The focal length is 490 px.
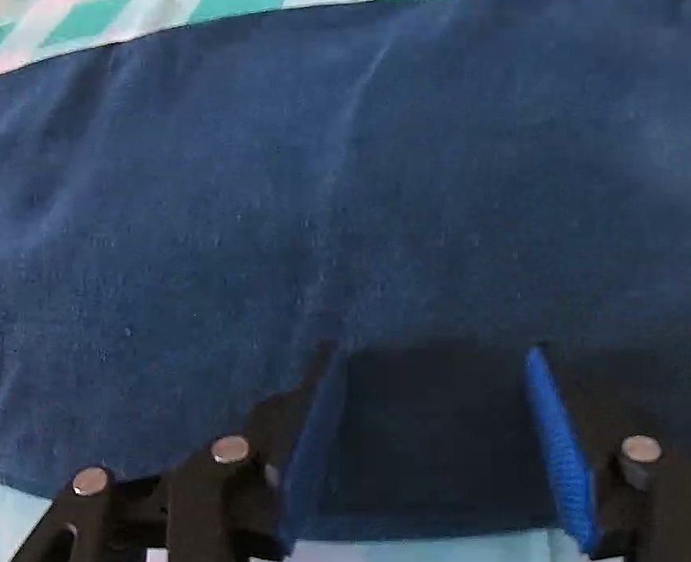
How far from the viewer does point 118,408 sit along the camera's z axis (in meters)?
0.120

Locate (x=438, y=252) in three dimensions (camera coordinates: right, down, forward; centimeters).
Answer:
(2.7, -0.8, 14.3)

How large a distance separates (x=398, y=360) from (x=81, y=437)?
0.090 m

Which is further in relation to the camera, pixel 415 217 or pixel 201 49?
pixel 201 49

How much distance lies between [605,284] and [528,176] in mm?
47

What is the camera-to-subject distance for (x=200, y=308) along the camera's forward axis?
135 millimetres

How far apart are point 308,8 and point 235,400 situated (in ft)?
0.630

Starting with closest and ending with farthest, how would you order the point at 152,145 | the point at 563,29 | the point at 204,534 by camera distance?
1. the point at 204,534
2. the point at 152,145
3. the point at 563,29

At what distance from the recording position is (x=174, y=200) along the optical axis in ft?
0.515

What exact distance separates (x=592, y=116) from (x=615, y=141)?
0.015 metres

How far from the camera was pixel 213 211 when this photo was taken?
15.3 centimetres

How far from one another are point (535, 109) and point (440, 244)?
3.12 inches

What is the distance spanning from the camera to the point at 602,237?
0.473 feet

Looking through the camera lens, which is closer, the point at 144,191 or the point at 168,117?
the point at 144,191

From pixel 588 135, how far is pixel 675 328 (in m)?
0.085

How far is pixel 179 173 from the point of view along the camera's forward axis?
0.538ft

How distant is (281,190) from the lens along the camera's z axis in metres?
0.157

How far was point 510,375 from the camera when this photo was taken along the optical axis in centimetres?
12.2

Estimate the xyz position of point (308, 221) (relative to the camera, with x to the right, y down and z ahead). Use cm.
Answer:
(-1.1, -1.8, 15.0)

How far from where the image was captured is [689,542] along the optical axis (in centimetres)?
4.8

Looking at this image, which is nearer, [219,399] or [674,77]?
[219,399]

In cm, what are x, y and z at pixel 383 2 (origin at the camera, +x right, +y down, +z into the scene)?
(1.4, -14.0, 22.1)

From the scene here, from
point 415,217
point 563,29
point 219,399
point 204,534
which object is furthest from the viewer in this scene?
point 563,29
